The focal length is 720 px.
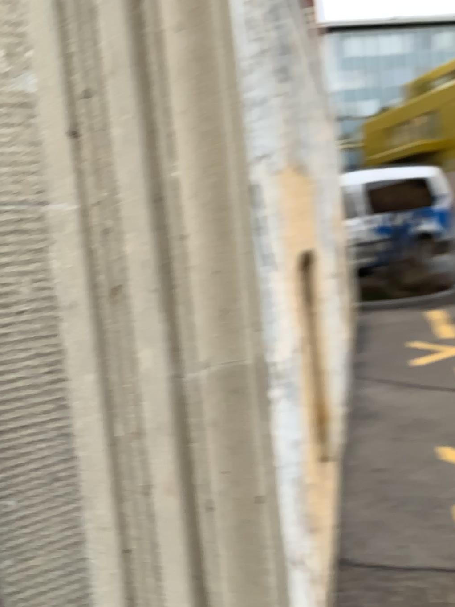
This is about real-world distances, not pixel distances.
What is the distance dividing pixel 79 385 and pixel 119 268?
0.08 meters

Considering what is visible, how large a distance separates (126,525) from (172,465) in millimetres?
63

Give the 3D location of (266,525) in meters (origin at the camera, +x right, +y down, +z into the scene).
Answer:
(0.03, 0.17, 0.55)

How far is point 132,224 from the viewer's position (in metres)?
0.45

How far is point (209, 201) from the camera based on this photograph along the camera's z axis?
53 cm

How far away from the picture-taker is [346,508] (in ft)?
10.8

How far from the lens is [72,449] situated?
1.26ft

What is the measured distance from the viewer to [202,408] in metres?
0.52

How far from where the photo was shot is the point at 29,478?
37 centimetres

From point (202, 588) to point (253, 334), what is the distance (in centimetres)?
18

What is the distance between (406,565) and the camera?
2775mm

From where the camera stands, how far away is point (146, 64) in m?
0.48

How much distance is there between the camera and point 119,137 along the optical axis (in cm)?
44

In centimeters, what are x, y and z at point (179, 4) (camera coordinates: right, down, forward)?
(-3, -21, 50)

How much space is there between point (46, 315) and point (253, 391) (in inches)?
8.0

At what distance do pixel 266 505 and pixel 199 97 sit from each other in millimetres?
307

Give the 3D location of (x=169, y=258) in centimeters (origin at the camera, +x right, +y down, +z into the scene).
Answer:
(-4, -3, 50)

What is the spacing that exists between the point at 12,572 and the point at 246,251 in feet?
0.87
